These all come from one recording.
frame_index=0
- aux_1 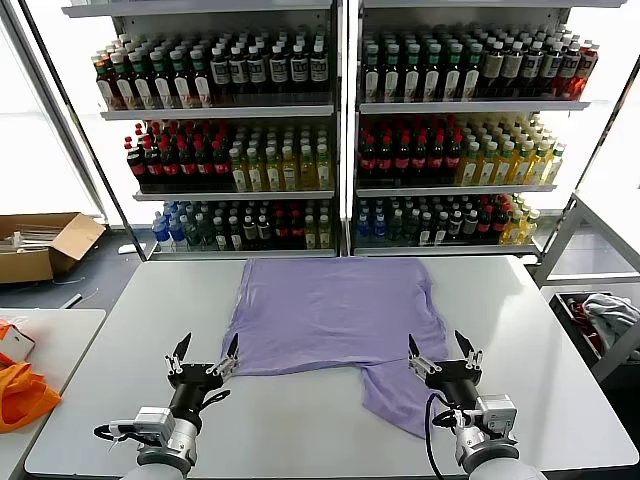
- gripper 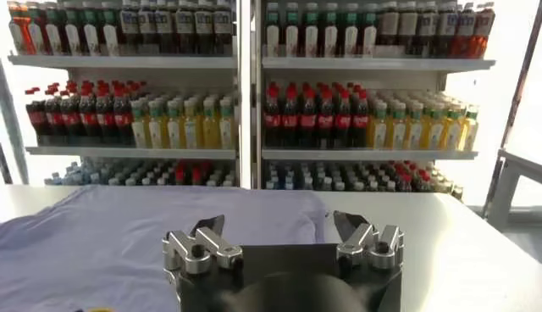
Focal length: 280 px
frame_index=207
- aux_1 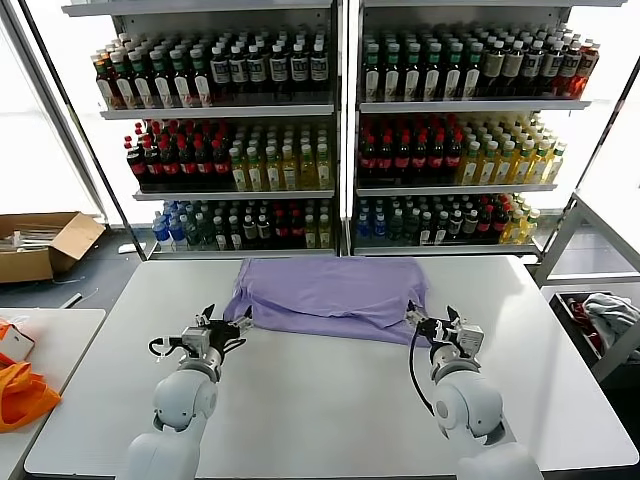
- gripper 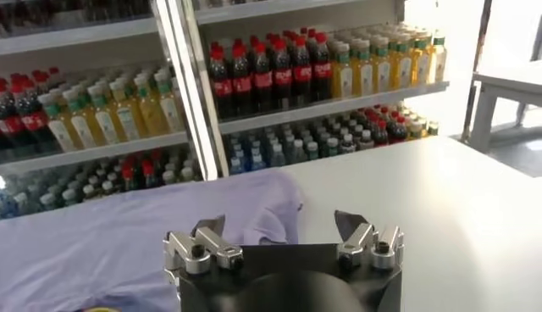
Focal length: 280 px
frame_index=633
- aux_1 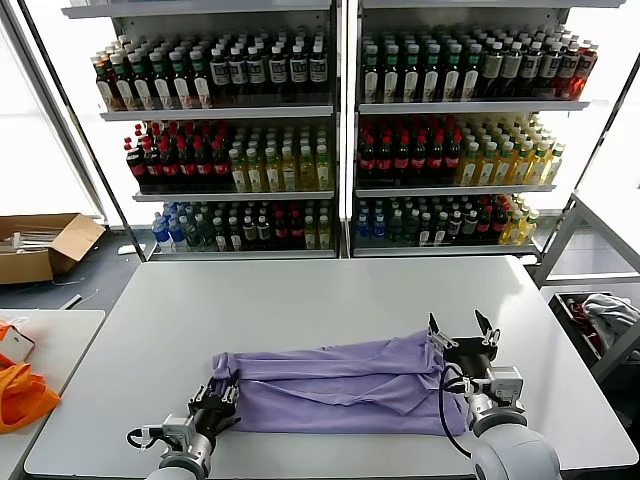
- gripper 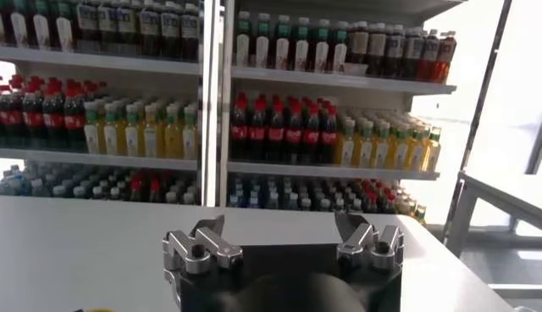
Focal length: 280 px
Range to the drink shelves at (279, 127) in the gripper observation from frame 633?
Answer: Around 109 centimetres.
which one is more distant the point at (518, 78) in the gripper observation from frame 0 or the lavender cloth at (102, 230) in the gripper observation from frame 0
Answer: I think the point at (518, 78) in the gripper observation from frame 0.
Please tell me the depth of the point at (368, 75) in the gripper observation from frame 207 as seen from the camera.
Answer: Maybe 100 centimetres.
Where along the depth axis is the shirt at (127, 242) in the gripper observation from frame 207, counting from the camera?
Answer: I'd say 37 centimetres.
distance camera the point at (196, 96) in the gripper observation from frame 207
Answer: I'd estimate 85 centimetres.
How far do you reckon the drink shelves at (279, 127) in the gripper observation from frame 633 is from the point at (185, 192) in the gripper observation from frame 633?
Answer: Just about 49 centimetres.
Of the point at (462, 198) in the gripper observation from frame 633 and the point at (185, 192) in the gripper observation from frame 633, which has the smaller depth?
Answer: The point at (462, 198) in the gripper observation from frame 633 is closest.
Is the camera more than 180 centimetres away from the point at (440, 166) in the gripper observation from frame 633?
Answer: Nope
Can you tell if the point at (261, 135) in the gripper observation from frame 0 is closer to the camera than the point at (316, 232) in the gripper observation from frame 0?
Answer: Nope
